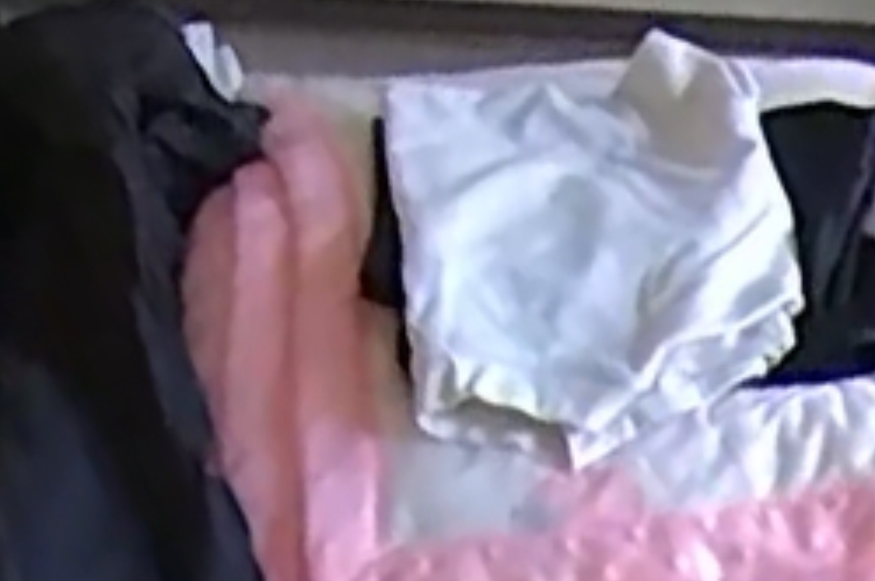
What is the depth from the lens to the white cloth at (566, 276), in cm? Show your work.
Opposite edges: (580, 77), (580, 466)
True size parallel to the image plane ≈ 19.9 cm
Apparent size = 466 - 77 = 389 px
Focal length ≈ 1990 px
Depth = focal length × true size / apparent size = 1990 × 19.9 / 389 = 101.8 cm
